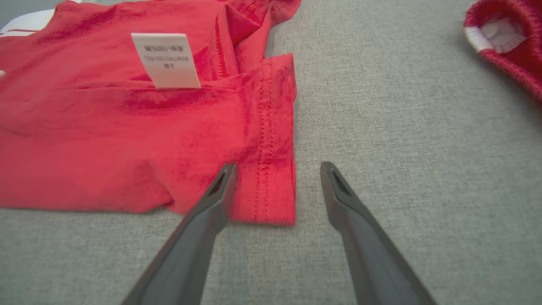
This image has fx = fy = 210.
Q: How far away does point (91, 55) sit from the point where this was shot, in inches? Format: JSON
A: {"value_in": 7.3}
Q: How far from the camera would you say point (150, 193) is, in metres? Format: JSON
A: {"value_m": 0.110}
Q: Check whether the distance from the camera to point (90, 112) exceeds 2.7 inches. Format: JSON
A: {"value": true}
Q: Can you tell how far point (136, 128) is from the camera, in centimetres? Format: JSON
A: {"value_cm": 12.8}
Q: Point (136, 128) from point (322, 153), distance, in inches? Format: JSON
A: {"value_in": 4.5}
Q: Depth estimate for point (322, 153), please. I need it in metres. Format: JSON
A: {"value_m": 0.120}
